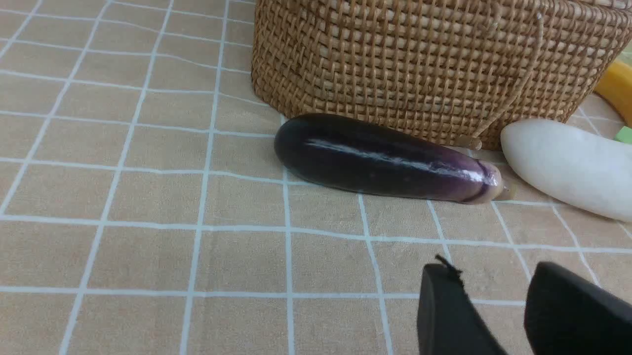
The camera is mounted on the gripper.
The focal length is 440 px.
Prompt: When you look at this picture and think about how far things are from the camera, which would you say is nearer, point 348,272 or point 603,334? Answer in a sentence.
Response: It's point 603,334.

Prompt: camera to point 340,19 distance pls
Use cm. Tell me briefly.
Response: Maybe 25.8 cm.

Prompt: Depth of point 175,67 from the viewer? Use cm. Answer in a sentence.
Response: It's about 36.8 cm away.

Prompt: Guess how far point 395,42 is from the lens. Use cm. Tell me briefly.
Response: Depth: 27.7 cm.

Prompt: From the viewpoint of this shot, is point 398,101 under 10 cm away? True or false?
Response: false

